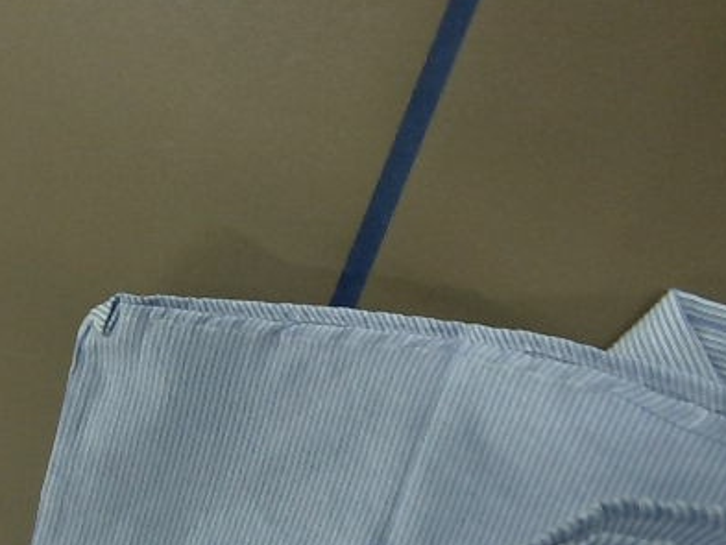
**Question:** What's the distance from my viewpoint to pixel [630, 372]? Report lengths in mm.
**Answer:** 289 millimetres

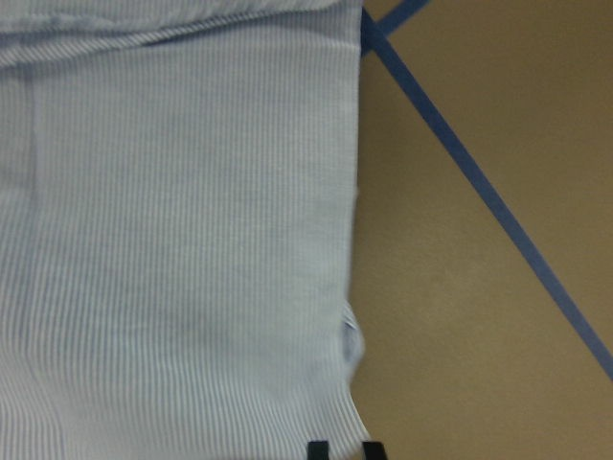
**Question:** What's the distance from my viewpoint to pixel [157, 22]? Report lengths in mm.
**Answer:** 214 millimetres

